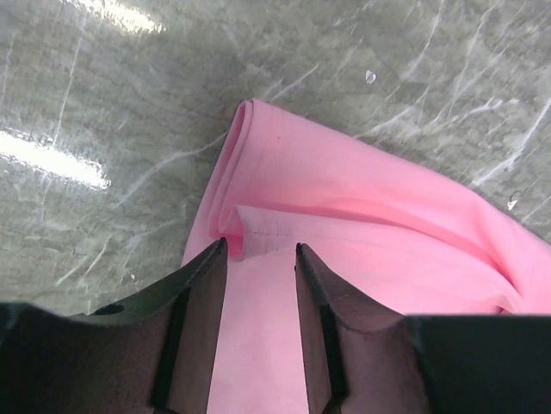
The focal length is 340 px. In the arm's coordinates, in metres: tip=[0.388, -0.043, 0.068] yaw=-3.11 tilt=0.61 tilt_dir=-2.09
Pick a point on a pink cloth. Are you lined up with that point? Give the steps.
Pink cloth: pixel (410, 236)
Where the gripper would land if lowered straight down: (241, 221)
Error right in the image ~ 0.117 m
Error up in the image ~ -0.028 m
Image right, in the arm's axes = (cos(yaw), sin(yaw)) = (cos(-3.11), sin(-3.11)) = (-1.000, -0.032)
Image up, in the arm's axes = (-sin(yaw), cos(yaw)) = (0.032, -1.000)
Move = error right * image right + error up * image up = 0.117 * (-1.000, -0.032) + (-0.028) * (0.032, -1.000) = (-0.118, 0.024) m
Target = tip + move = (0.388, -0.043) + (-0.118, 0.024) = (0.270, -0.019) m
Length of the move = sqrt((-0.118)**2 + 0.024**2) = 0.120 m
Lined up (within 0.02 m)? 0.120 >= 0.02, so no
